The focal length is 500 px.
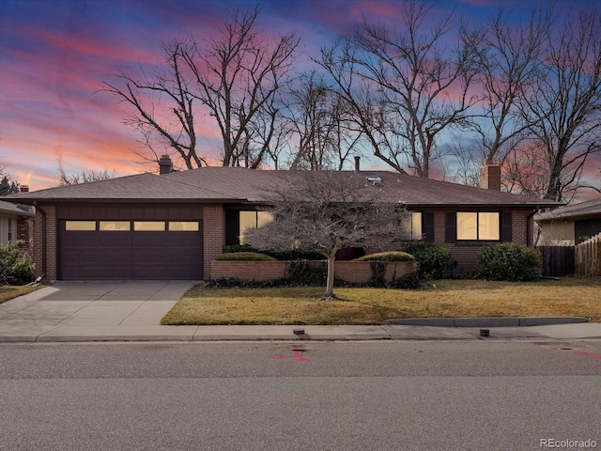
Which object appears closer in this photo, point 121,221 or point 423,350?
point 423,350

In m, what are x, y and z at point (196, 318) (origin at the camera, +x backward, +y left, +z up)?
(-11.58, 2.39, -2.13)

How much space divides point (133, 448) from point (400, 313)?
8.64 meters

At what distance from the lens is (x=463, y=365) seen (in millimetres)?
7828

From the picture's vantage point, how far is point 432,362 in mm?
8102

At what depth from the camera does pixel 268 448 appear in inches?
181

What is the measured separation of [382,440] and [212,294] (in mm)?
11071

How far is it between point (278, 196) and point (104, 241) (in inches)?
280

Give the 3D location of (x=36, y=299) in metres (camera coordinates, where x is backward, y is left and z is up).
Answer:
(-14.64, 7.71, -2.15)

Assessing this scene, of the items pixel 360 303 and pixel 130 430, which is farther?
pixel 360 303

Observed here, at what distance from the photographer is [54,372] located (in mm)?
7352

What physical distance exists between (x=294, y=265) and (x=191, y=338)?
788 centimetres

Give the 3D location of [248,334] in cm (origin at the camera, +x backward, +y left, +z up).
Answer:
(-1017, 106, -222)

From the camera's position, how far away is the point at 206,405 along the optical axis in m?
5.84

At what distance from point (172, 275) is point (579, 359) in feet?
46.6

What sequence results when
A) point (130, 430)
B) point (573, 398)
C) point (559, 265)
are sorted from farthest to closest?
point (559, 265), point (573, 398), point (130, 430)

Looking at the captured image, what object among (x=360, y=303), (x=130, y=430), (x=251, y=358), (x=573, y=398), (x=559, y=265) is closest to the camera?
(x=130, y=430)

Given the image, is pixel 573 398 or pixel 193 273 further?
pixel 193 273

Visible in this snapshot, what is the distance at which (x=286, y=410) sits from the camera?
568 cm

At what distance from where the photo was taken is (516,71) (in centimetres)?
3475

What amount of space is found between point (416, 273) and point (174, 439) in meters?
13.7

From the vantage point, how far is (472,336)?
10.4m

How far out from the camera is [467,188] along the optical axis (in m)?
23.6
